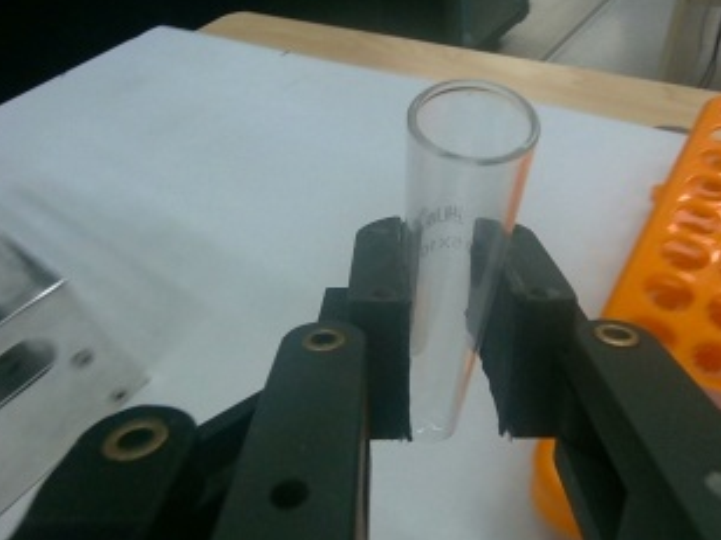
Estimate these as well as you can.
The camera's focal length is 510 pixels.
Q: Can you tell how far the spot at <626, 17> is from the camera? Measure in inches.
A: The camera is 75.2 in from the spot at <626, 17>.
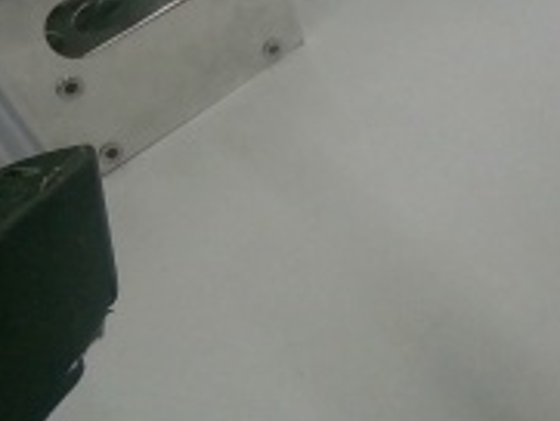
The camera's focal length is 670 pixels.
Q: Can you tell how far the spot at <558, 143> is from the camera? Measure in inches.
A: The camera is 8.0 in from the spot at <558, 143>.
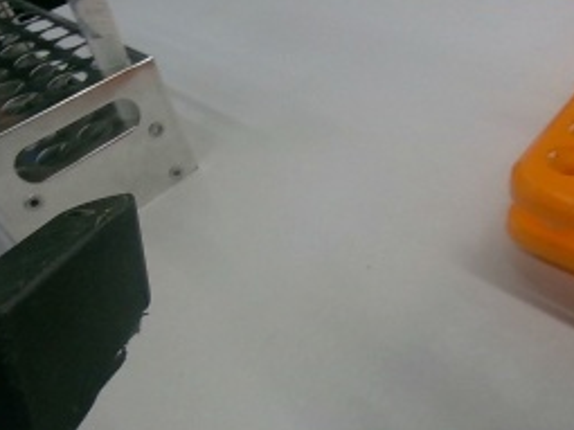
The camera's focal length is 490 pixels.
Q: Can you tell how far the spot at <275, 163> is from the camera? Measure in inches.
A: The camera is 11.5 in from the spot at <275, 163>.
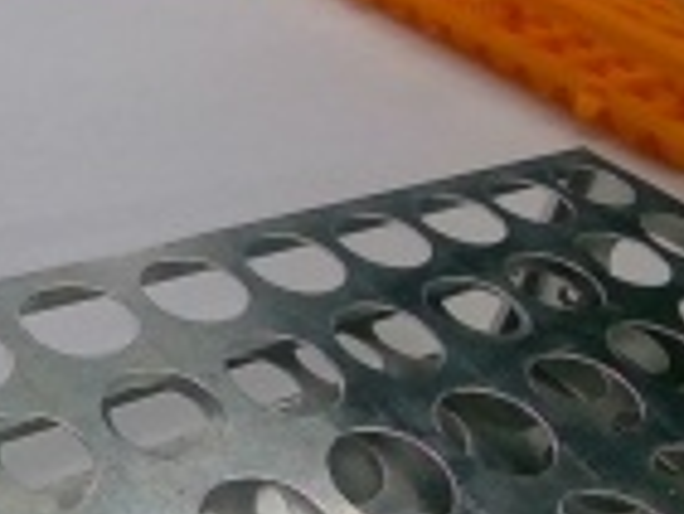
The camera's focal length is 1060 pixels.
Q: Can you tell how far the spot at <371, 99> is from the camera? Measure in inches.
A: The camera is 17.9 in from the spot at <371, 99>.
